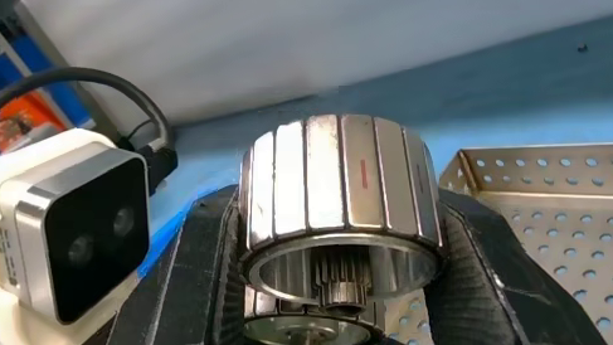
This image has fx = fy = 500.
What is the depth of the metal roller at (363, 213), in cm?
7.7
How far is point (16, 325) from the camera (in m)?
0.134
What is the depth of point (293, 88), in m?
0.795
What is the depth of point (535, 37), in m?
0.525
